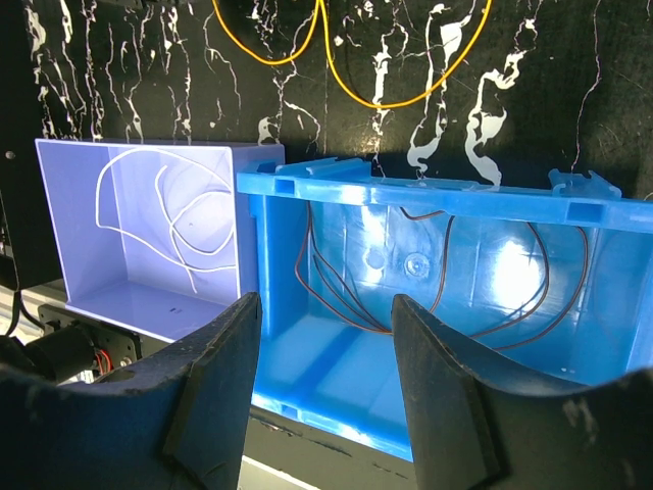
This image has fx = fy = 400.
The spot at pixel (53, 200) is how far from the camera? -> From the lens, the spot at pixel (53, 200) is about 37.5 cm away.
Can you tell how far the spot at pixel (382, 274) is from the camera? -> Measured from the camera, the spot at pixel (382, 274) is 31.7 cm away.
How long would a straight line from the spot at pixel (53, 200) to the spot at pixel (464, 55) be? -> The vector from the spot at pixel (53, 200) to the spot at pixel (464, 55) has a length of 37.7 cm.
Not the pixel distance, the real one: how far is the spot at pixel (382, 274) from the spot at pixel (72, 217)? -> The spot at pixel (382, 274) and the spot at pixel (72, 217) are 31.1 cm apart.
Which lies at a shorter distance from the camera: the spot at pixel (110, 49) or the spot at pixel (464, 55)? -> From the camera's viewpoint, the closer of the spot at pixel (110, 49) and the spot at pixel (464, 55) is the spot at pixel (464, 55).
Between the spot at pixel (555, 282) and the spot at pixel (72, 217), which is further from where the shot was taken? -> From the camera's viewpoint, the farther of the spot at pixel (72, 217) and the spot at pixel (555, 282) is the spot at pixel (72, 217).
